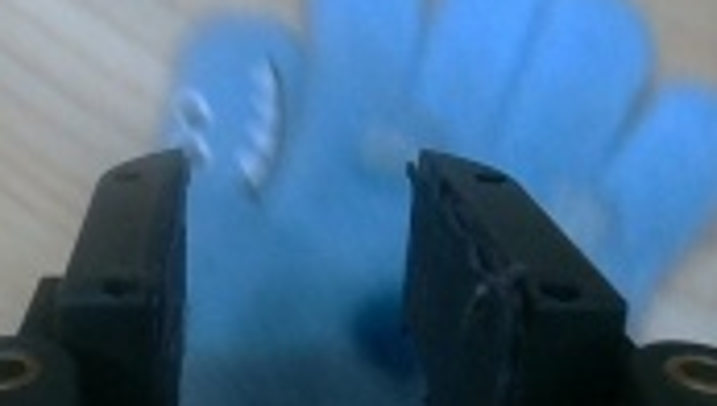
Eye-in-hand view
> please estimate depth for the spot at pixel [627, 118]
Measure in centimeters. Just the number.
15.0
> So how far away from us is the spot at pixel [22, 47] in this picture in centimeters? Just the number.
14.6
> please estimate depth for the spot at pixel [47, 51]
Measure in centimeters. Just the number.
14.7
